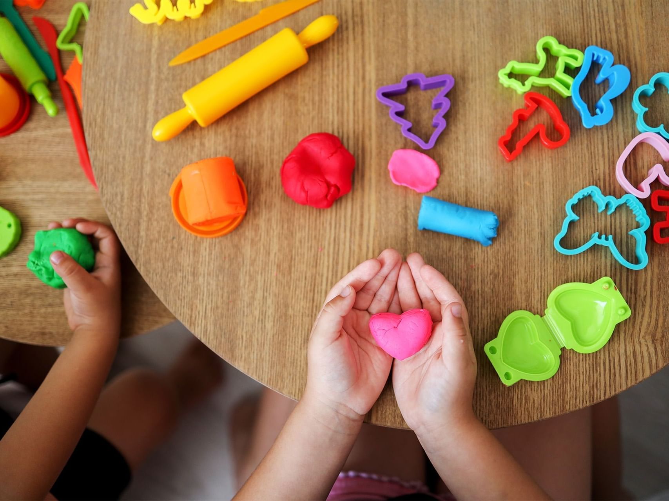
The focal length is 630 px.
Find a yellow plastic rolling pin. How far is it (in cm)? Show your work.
Pixel: (245, 77)
Opposite edges: (154, 136), (336, 19)
Span in pixels = sqrt((336 - 154)^2 + (136 - 19)^2) = 216 px
True span ≈ 16.6 cm
Depth = focal length * true span / span in pixels = 630 * 16.6 / 216 = 48.4 cm
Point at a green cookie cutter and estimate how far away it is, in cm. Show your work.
Pixel: (557, 330)
Opposite edges: (494, 366), (620, 294)
Span in pixels = sqrt((620 - 494)^2 + (366 - 294)^2) = 145 px
True span ≈ 10.5 cm
Depth = focal length * true span / span in pixels = 630 * 10.5 / 145 = 45.6 cm
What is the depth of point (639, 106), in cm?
47.4
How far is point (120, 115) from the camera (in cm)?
49.2
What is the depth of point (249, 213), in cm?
47.7
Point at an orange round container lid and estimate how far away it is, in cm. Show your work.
Pixel: (202, 227)
Opposite edges: (172, 204), (239, 224)
Span in pixels = sqrt((239 - 172)^2 + (224 - 204)^2) = 70 px
True span ≈ 5.3 cm
Depth = focal length * true span / span in pixels = 630 * 5.3 / 70 = 47.7 cm
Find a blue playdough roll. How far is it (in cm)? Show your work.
Pixel: (457, 220)
Opposite edges: (420, 210), (496, 230)
Span in pixels = sqrt((496 - 420)^2 + (230 - 210)^2) = 79 px
True span ≈ 5.8 cm
Depth = focal length * true span / span in pixels = 630 * 5.8 / 79 = 46.3 cm
